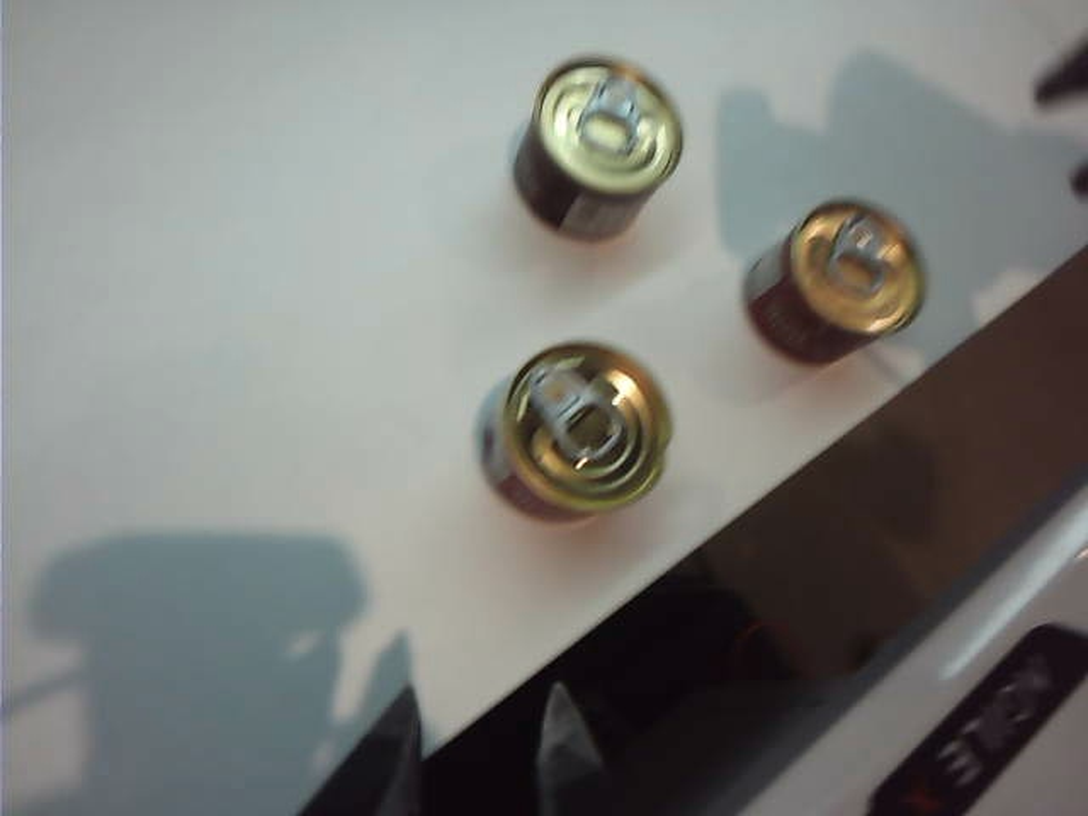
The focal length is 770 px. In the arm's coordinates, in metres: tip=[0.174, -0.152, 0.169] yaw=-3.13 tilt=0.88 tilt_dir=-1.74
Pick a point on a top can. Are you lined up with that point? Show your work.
Top can: pixel (606, 123)
Spot straight below the gripper: (417, 701)
Gap right in the picture ~ 0.046 m
Gap up in the picture ~ 0.187 m
Picture right, in the arm's axes = (cos(yaw), sin(yaw)) = (cos(-3.13), sin(-3.13)) = (-1.000, -0.012)
Picture up, in the arm's axes = (-sin(yaw), cos(yaw)) = (0.012, -1.000)
Move = gap right * picture right + gap up * picture up = 0.046 * (-1.000, -0.012) + 0.187 * (0.012, -1.000) = (-0.044, -0.188) m
Target = tip + move = (0.174, -0.152) + (-0.044, -0.188) = (0.130, -0.340) m
Distance to move = sqrt((-0.044)**2 + (-0.188)**2) = 0.193 m
Lined up (within 0.02 m)? 0.193 >= 0.02, so no
